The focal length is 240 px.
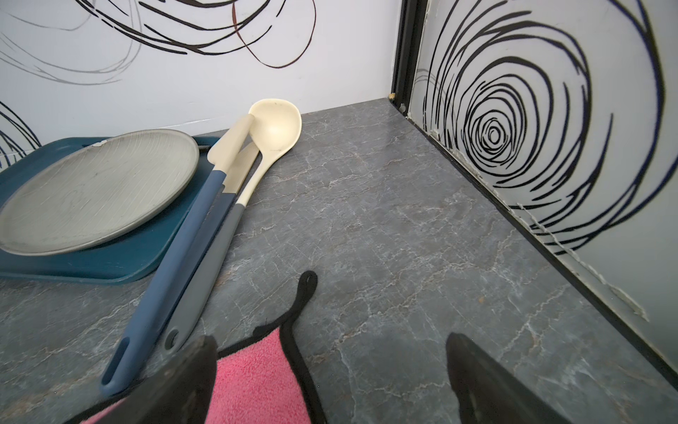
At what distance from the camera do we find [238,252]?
23.2 cm

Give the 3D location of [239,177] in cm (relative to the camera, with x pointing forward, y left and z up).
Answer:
(29.1, 11.4, 3.9)

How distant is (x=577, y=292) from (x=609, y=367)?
5.0 cm

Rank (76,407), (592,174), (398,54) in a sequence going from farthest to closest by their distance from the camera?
(398,54) → (592,174) → (76,407)

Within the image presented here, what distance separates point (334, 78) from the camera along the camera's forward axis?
426mm

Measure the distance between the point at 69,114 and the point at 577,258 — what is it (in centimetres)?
69.5

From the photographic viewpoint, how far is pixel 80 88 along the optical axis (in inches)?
13.74

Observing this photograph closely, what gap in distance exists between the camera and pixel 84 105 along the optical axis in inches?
14.28

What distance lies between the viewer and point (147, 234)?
24.6 cm

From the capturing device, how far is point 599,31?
190mm

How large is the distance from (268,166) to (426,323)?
9.33 inches

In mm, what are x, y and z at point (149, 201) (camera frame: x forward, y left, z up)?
(266, 205, 10)

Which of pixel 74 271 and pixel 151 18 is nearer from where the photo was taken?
pixel 74 271

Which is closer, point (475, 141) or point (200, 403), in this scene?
point (200, 403)

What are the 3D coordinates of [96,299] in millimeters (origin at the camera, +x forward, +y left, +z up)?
(210, 209, -73)

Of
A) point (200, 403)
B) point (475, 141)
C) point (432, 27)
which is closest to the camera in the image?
point (200, 403)

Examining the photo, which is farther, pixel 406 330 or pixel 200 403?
pixel 406 330

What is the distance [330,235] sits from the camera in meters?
0.239

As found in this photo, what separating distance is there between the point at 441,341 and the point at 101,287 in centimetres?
29.5

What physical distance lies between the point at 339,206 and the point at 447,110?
25.5cm

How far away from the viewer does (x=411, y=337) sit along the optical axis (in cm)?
17.4

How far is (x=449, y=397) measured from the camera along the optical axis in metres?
0.150

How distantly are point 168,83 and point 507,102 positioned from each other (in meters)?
0.476
